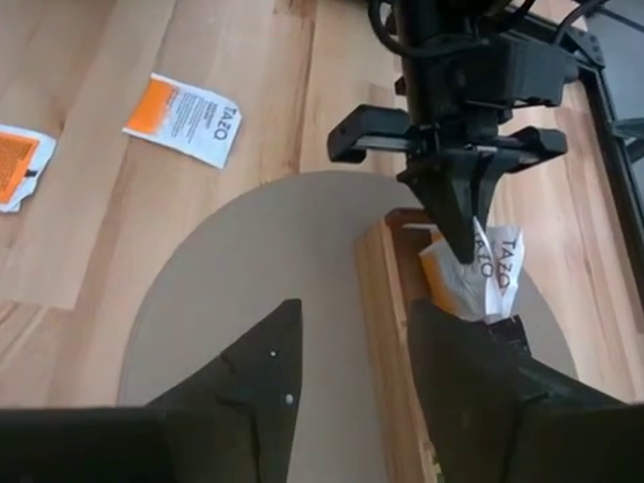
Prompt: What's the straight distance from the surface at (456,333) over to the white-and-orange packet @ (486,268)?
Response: 23.2 centimeters

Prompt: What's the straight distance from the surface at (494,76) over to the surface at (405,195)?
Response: 16.4 centimeters

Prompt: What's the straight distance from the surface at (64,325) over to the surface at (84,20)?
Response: 26.1 centimeters

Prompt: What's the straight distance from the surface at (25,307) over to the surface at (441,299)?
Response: 27.6 centimeters

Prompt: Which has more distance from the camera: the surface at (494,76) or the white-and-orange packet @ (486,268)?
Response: the white-and-orange packet @ (486,268)

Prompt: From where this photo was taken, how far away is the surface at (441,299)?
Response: 31.9 centimeters

